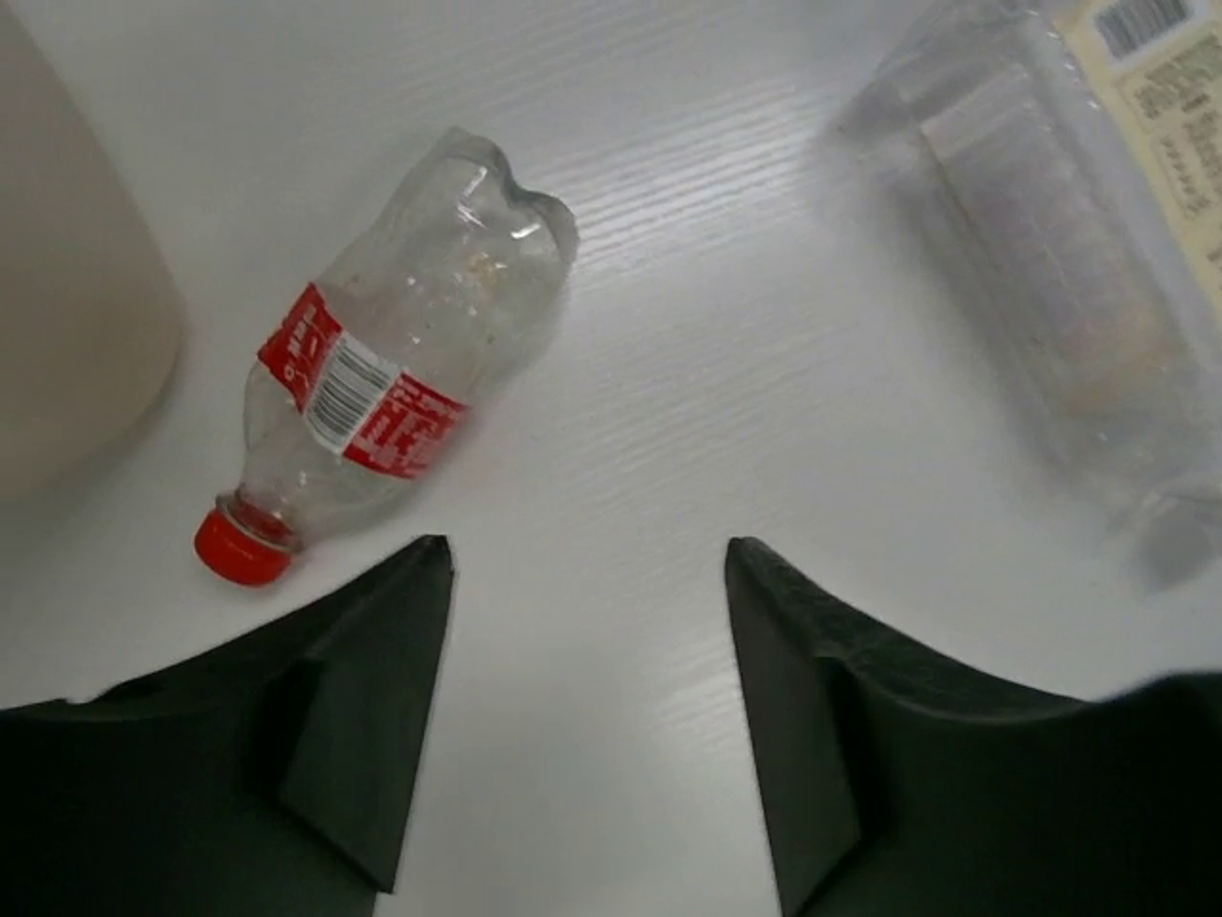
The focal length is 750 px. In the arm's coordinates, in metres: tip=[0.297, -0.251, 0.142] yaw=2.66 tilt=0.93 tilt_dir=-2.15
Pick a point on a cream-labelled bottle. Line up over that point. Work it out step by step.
Cream-labelled bottle: pixel (1070, 249)
Where the gripper would land: (557, 525)
Error right in the picture ~ 0.208 m
Error up in the picture ~ 0.110 m
Picture right, in the arm's axes = (cos(yaw), sin(yaw)) = (cos(2.66), sin(2.66)) = (-0.886, 0.463)
Picture up, in the arm's axes = (-sin(yaw), cos(yaw)) = (-0.463, -0.886)
Move = error right * picture right + error up * picture up = 0.208 * (-0.886, 0.463) + 0.110 * (-0.463, -0.886) = (-0.235, -0.001) m
Target = tip + move = (0.297, -0.251) + (-0.235, -0.001) = (0.062, -0.252) m
Distance to move = sqrt((-0.235)**2 + (-0.001)**2) = 0.235 m
Already lined up (within 0.02 m)? 0.235 >= 0.02, so no
